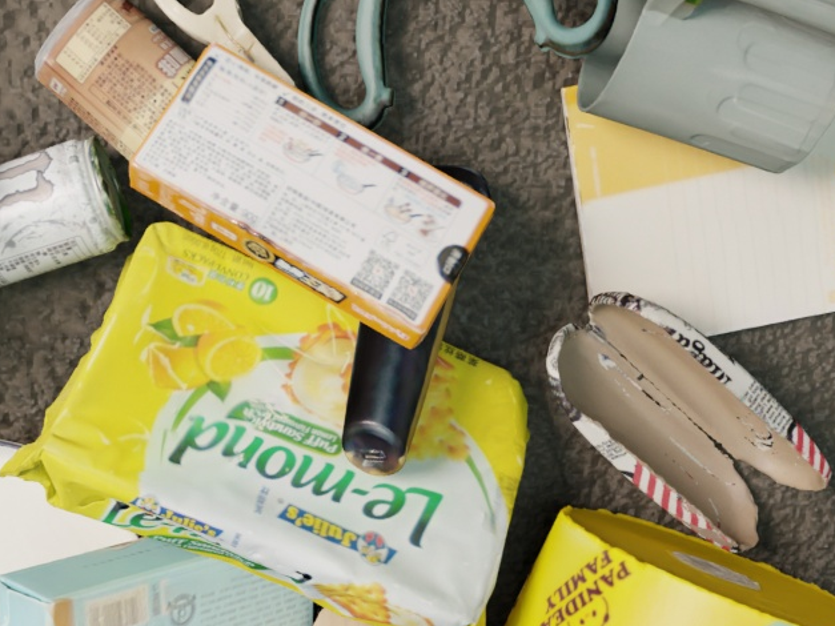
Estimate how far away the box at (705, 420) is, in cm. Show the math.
Edges: (608, 292), (821, 491)
Physical size parallel to the image plane ≈ 15.1 cm
Size in the image = √((821 − 608)² + (491 − 292)²) = 291 px
Focal length ≈ 1220 px
Depth = focal length × physical size ÷ size in the image = 1220 × 15.1 ÷ 291 = 63.3 cm
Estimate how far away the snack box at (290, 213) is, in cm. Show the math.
Edges: (164, 110), (456, 278)
Physical size parallel to the image plane ≈ 15.4 cm
Size in the image = √((456 − 164)² + (278 − 110)²) = 337 px
Depth = focal length × physical size ÷ size in the image = 1220 × 15.4 ÷ 337 = 55.8 cm
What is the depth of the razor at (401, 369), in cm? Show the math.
Edges: (456, 166), (360, 469)
Physical size parallel to the image plane ≈ 15.5 cm
Size in the image = √((456 − 360)² + (469 − 166)²) = 318 px
Depth = focal length × physical size ÷ size in the image = 1220 × 15.5 ÷ 318 = 59.5 cm
